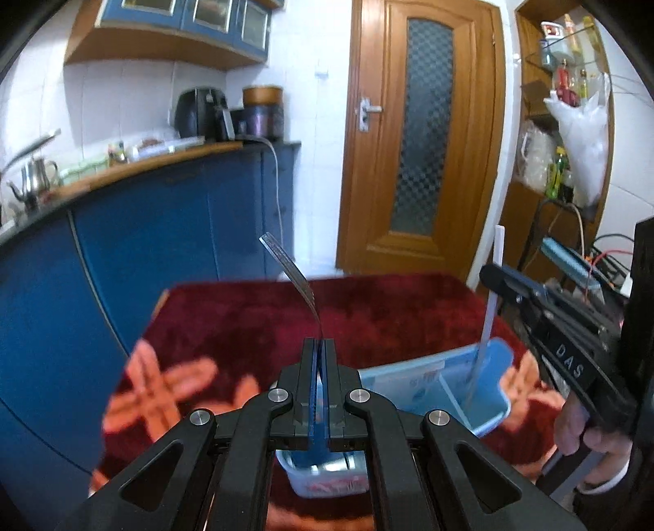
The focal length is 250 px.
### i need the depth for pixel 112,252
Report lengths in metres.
0.435 metres.

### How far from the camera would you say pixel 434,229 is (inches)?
51.7 inches.

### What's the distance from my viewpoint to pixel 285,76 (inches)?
42.9 inches.

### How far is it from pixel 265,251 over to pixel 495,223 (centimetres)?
126.6 centimetres.

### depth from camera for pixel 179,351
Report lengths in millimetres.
272 millimetres.

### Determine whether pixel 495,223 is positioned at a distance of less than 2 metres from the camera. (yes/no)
Yes.

